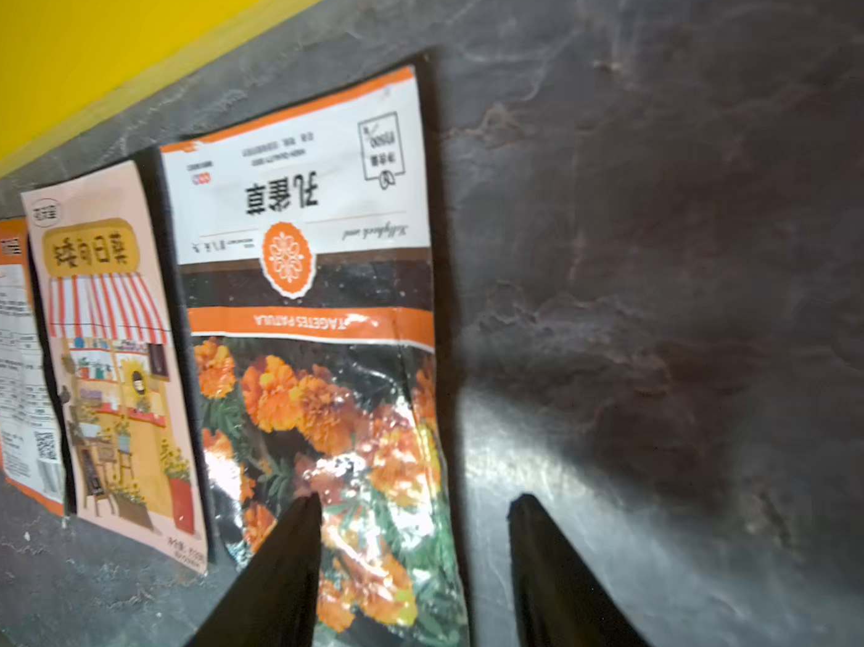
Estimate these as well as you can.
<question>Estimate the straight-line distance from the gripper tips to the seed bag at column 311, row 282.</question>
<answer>2.9in.</answer>
